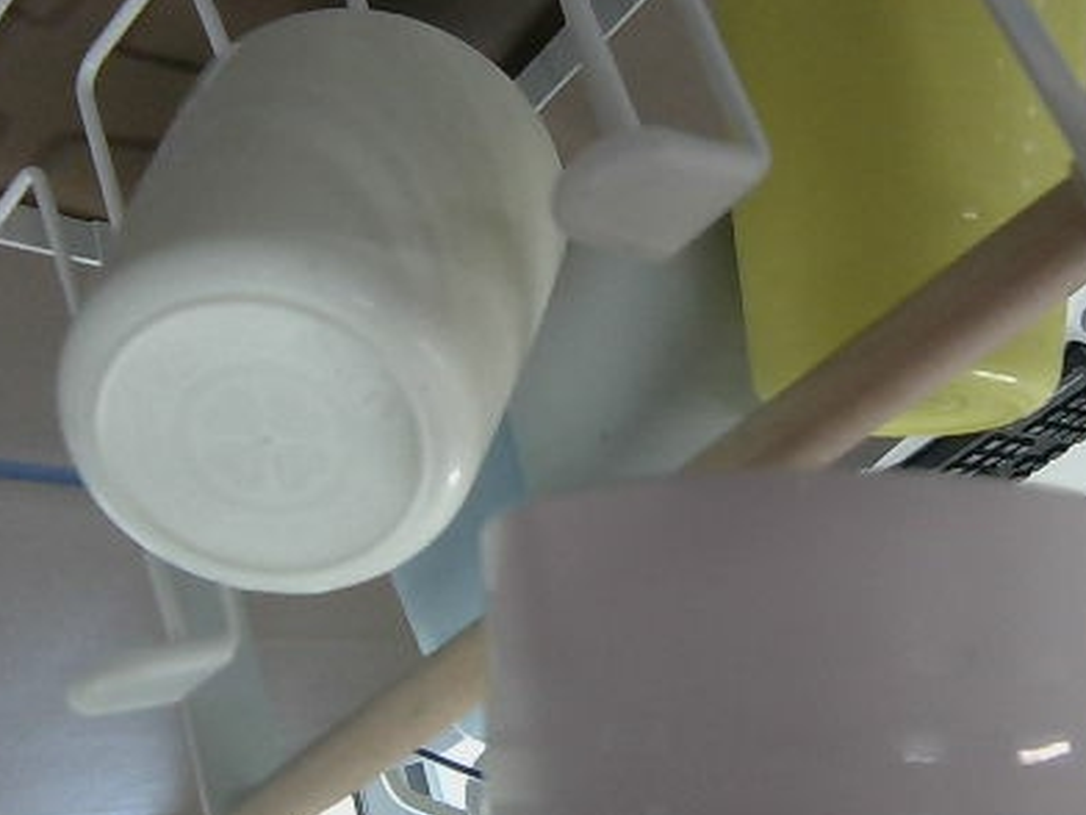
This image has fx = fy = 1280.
### 5 inches wide hole, the white plastic cup at column 300, row 342 pass or not
Yes.

### What is the longest measurement of the white plastic cup at column 300, row 342? Answer in inches.
Approx. 3.8 inches.

